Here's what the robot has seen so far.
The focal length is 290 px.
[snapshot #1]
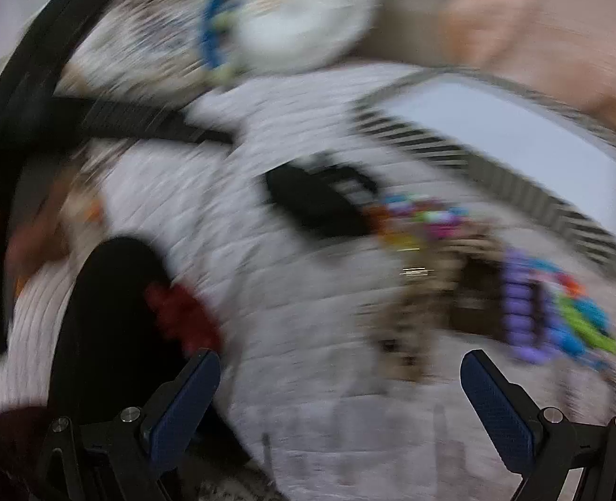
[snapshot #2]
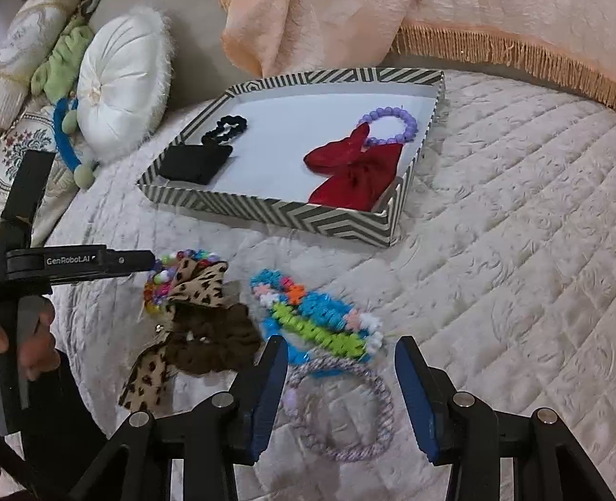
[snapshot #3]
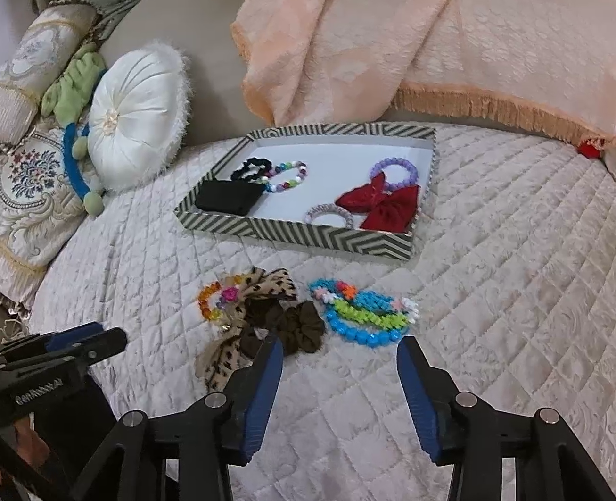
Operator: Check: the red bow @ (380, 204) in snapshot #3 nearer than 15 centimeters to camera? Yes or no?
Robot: no
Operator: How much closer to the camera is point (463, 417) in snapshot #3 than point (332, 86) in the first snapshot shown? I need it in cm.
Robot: 38.6 centimeters
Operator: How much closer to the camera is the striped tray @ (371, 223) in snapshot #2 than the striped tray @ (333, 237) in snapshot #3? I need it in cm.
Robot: 11.1 centimeters
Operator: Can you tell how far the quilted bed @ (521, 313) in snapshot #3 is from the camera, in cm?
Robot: 19.5 centimeters
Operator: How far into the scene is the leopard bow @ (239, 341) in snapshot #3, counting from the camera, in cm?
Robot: 23.1 centimeters
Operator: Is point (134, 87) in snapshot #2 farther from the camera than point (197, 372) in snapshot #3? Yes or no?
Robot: yes
